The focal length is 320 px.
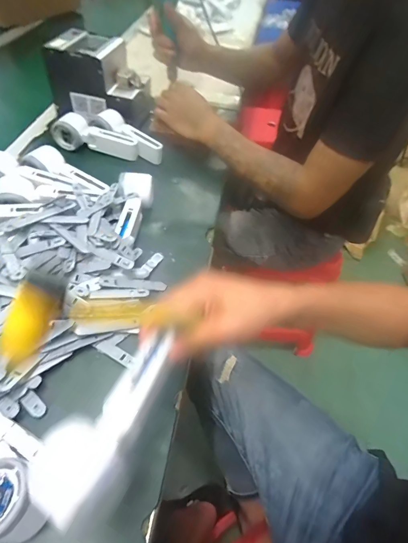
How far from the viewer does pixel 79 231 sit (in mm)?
471

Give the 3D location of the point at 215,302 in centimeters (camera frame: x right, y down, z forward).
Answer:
(1.1, 3.0, 31.5)

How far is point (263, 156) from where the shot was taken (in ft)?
1.908

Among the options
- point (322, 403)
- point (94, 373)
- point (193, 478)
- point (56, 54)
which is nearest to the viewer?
point (94, 373)

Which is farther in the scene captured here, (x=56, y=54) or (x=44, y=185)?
(x=56, y=54)

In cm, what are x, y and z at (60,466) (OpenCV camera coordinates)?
(-11.0, 14.9, 24.6)

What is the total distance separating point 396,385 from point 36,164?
1.256 m

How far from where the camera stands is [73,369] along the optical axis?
382mm

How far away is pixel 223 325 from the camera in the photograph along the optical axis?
1.019ft

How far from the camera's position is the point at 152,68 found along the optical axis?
3.164 feet

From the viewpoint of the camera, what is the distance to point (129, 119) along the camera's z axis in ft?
2.244

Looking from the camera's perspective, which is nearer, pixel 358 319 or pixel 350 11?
pixel 358 319

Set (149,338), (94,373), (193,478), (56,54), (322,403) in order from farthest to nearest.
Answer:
(322,403)
(193,478)
(56,54)
(94,373)
(149,338)

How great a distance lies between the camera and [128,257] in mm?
447

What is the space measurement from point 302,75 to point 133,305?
1.732 ft

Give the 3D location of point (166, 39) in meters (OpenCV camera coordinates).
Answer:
(-0.075, -0.461, 0.639)

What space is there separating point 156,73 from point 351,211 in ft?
2.254

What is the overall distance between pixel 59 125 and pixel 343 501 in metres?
0.792

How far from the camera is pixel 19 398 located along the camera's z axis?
0.351 m

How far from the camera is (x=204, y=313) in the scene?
1.023 ft

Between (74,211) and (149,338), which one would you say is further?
(74,211)

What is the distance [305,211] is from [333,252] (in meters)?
0.235

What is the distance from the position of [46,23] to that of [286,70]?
1.016 meters
